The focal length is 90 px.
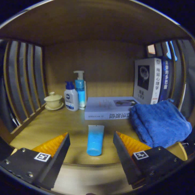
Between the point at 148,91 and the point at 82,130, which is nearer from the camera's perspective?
the point at 82,130

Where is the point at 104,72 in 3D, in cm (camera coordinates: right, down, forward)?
(3.2, -13.3, 40.0)

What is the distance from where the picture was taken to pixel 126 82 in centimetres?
42.0

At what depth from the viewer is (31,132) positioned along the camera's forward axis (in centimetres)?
20.0

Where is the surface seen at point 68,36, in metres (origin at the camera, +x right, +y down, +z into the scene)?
(-0.115, -0.298, 0.273)

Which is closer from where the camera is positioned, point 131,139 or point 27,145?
point 131,139

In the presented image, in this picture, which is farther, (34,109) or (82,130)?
(34,109)

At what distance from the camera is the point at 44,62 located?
35.4 centimetres

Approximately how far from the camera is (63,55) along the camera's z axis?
14.16 inches

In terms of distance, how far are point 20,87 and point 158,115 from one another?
0.434 meters

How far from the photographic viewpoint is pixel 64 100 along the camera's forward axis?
1.408ft

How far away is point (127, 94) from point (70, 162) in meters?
0.416

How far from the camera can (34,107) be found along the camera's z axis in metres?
0.293

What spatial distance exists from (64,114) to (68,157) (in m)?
0.207

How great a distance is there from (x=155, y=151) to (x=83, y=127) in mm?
221

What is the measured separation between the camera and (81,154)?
6.08 inches

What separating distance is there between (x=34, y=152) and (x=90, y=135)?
14.6 cm

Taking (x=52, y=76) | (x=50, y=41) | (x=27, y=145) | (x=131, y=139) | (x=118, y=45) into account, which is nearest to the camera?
(x=131, y=139)

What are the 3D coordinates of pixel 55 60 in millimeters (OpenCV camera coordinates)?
(-204, -213, 363)

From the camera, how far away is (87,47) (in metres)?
0.352

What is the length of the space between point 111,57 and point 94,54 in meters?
0.079

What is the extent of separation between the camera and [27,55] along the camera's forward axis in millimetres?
216

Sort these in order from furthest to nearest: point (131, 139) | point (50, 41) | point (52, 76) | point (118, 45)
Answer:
1. point (52, 76)
2. point (118, 45)
3. point (50, 41)
4. point (131, 139)
